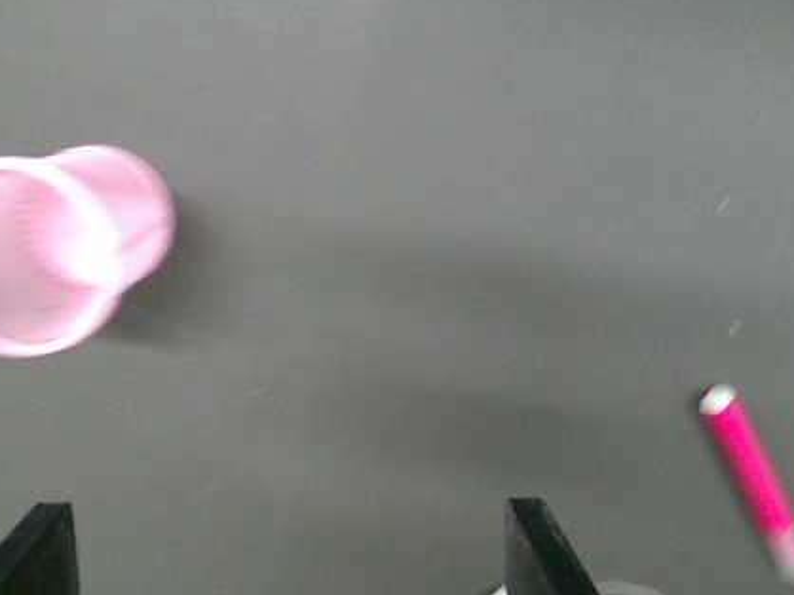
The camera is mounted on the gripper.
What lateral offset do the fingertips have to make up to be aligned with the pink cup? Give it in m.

Left 0.165 metres.

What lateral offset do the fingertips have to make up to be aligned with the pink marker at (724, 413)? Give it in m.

Right 0.228 metres.

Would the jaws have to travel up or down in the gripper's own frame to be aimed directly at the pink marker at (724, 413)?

Down.

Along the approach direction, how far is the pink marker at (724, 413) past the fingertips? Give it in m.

0.249 metres.

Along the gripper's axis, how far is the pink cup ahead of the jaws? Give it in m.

0.246 metres.

